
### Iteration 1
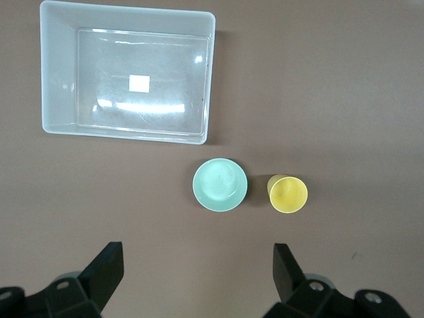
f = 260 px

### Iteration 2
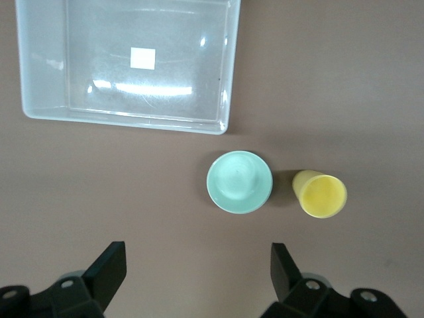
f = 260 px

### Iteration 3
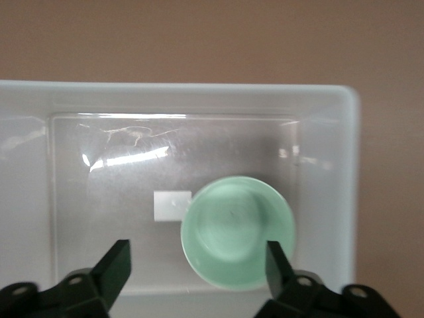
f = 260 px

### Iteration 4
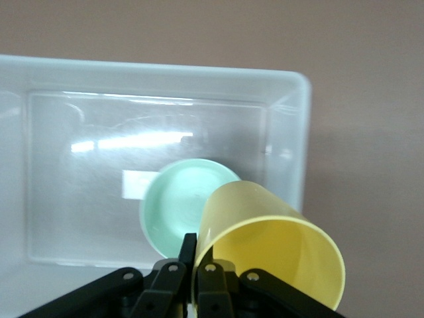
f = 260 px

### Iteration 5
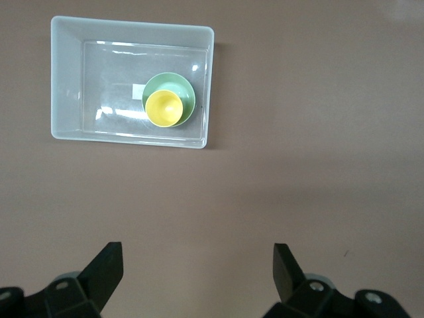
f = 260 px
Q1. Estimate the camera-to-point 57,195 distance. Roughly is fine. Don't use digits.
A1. sixty-four centimetres

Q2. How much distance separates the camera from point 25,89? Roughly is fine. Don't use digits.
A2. sixty-one centimetres

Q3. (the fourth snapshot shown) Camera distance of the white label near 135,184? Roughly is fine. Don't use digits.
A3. thirty-two centimetres

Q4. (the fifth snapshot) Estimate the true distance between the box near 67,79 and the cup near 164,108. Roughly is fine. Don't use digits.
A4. twenty-three centimetres

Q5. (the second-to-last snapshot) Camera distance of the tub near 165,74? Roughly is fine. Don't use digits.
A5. twenty-three centimetres

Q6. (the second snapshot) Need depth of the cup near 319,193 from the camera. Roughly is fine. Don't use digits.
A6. forty-nine centimetres

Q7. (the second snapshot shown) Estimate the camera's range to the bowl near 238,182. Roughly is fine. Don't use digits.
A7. fifty-one centimetres

